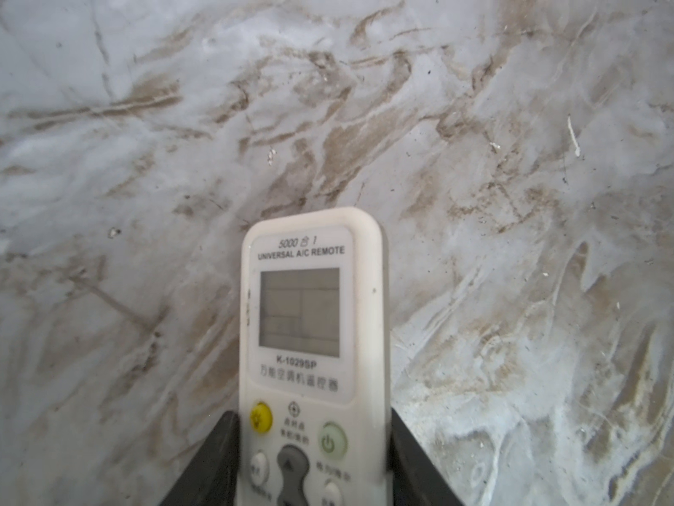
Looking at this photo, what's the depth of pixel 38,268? From the lens, pixel 38,268 is about 8.7cm away.
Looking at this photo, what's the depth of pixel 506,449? From the lens, pixel 506,449 is about 12.4cm away.
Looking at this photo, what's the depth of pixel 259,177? From the lens, pixel 259,177 is about 11.1cm away.
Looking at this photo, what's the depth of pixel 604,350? From the lens, pixel 604,350 is about 14.2cm away.
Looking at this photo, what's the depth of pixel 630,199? From the lens, pixel 630,199 is about 15.6cm away.
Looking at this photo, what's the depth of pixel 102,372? From the lens, pixel 102,372 is about 8.9cm away.
